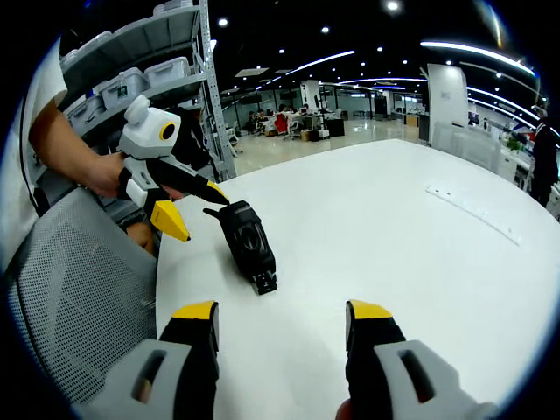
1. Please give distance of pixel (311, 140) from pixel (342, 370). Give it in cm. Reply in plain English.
The direct distance between pixel (311, 140) and pixel (342, 370) works out to 475.4cm.
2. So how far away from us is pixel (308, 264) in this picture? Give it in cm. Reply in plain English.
In this image, the depth of pixel (308, 264) is roughly 23.5cm.
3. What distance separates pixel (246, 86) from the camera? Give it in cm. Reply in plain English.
Pixel (246, 86) lies at roughly 512.1cm from the camera.
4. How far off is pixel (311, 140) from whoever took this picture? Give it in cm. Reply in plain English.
The range from the camera to pixel (311, 140) is 435.6cm.
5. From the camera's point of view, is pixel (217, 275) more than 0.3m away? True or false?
False.
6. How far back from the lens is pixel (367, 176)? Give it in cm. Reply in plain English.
The distance between the lens and pixel (367, 176) is 44.8cm.
